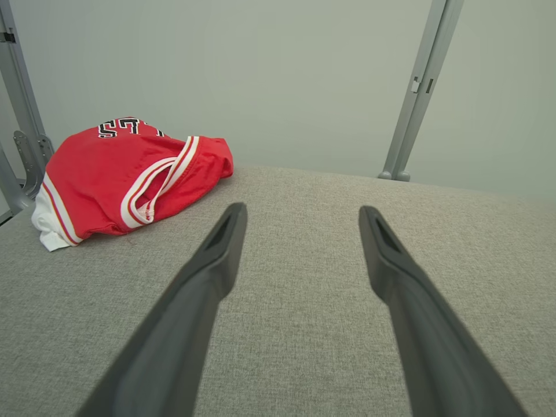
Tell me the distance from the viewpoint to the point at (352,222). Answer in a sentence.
The distance between the lens and the point at (352,222) is 12.9 in.
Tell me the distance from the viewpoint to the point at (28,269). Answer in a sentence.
The distance between the lens and the point at (28,269) is 9.5 in.
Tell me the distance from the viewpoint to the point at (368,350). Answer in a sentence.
The distance between the lens and the point at (368,350) is 8.0 in.
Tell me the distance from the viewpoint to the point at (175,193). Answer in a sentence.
The distance between the lens and the point at (175,193) is 12.6 in.
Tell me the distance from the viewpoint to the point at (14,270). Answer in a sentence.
The distance between the lens and the point at (14,270) is 9.5 in.
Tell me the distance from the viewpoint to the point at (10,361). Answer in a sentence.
The distance between the lens and the point at (10,361) is 7.1 in.
